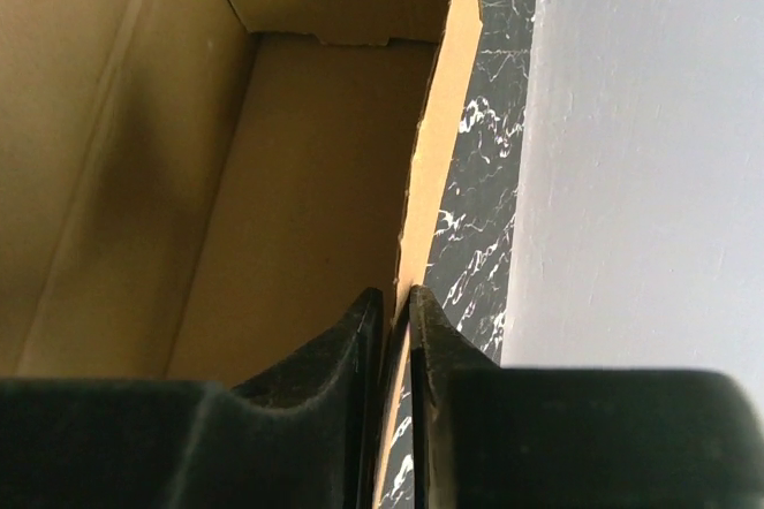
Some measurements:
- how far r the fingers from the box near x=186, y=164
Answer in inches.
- That's about 3.7 in.
